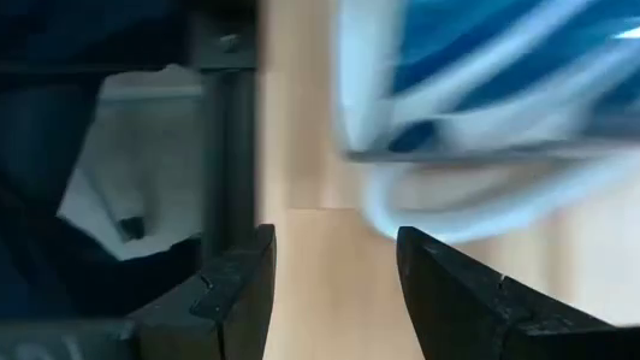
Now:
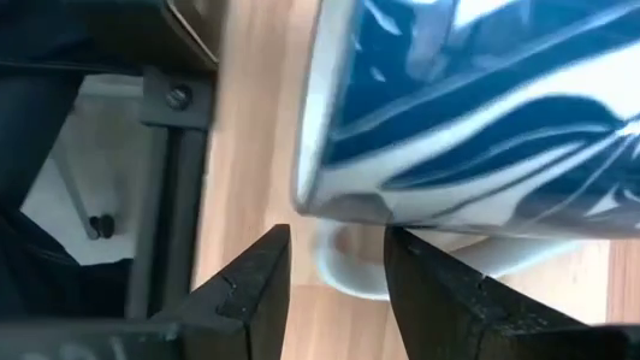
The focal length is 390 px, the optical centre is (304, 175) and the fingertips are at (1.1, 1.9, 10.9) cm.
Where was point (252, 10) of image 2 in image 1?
out of view
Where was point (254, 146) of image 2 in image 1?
[306, 83]
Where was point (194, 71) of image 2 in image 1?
[240, 10]
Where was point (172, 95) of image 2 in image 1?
[223, 38]
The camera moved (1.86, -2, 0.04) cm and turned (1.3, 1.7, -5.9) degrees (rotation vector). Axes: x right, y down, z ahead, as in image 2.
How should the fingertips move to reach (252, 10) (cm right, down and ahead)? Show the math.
In image 1: out of view, so can't triangulate
Depth by eye ~ 14.8 cm
Right of the camera = (x - centre x) * depth / focal length = (252 - 304) * 14.8 / 390 = -2.0 cm
Down from the camera = (y - centre y) * depth / focal length = (10 - 175) * 14.8 / 390 = -6.3 cm
From the fingertips = (right, down, depth) - fingertips = (-2.0, -6.3, 14.8) - (1.1, 1.9, 10.9) = (-3.1, -8.2, 3.9) cm
Is that point where the fingertips would close? no
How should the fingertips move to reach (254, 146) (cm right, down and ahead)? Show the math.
In image 1: (306, 83)
Lens distortion: small
With the camera's turn undone = (306, 83) rotated by (-1.3, -1.7, 5.9) degrees = (303, 92)
Shift in y = 92 - 146 = -54 px
Pixels from centre = 92 - 175 = -83 px
Depth = (focal length * move down - pixels from centre * move ahead) / shift = (390 * (-2) - (-83) * 0.04) / (-54) = (-780 - (-3.32)) / (-54) = -776.68 / (-54) = 14.4 cm
Right of the camera = (x - centre x) * depth / focal length = (254 - 304) * 14.4 / 390 = -1.8 cm
Down from the camera = (y - centre y) * depth / focal length = (146 - 175) * 14.4 / 390 = -1.1 cm
From the fingertips = (right, down, depth) - fingertips = (-1.8, -1.1, 14.4) - (1.1, 1.9, 10.9) = (-2.9, -3.0, 3.5) cm
Is that point where the fingertips would close? no
